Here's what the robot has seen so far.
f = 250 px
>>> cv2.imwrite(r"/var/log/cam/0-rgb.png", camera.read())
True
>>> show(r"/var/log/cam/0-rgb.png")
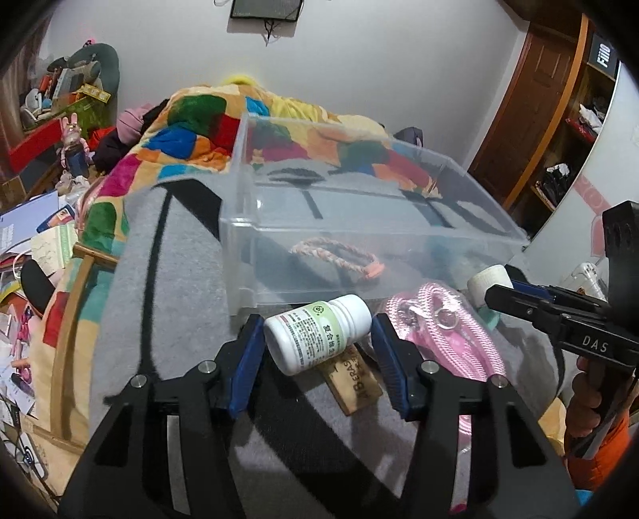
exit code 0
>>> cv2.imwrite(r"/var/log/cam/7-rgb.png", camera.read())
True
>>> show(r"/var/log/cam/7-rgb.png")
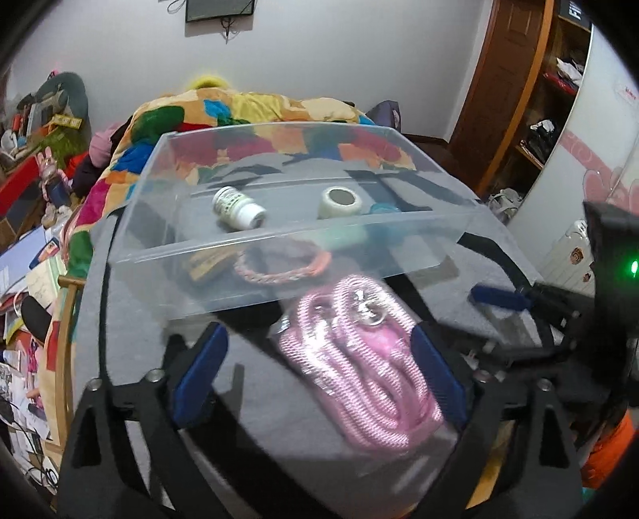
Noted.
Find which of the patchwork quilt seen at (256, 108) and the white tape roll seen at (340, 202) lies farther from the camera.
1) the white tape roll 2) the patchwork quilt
2
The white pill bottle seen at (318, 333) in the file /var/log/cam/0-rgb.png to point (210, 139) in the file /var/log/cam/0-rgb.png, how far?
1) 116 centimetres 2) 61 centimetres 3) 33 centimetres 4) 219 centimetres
2
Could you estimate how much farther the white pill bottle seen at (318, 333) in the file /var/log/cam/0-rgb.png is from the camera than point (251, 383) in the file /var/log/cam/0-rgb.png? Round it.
3 centimetres
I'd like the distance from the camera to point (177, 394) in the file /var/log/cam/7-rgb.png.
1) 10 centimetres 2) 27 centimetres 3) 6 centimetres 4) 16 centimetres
3
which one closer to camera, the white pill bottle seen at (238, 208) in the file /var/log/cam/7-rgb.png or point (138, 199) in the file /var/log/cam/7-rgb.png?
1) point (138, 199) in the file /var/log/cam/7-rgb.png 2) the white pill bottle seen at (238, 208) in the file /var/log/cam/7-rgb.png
1
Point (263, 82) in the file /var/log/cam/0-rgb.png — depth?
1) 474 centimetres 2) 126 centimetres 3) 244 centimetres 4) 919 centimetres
2
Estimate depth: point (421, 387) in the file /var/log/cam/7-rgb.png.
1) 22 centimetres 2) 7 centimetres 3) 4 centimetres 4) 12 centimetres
4
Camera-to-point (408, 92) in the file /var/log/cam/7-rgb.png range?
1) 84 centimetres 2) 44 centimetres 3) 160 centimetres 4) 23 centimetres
3
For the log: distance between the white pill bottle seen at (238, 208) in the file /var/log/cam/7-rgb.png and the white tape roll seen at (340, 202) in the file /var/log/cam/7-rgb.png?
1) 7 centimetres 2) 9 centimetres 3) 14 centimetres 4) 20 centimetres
2
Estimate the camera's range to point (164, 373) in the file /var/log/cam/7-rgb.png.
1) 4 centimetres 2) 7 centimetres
2
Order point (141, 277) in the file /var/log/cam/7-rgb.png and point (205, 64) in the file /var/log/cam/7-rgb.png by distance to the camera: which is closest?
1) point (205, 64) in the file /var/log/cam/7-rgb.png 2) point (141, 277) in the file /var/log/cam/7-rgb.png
2
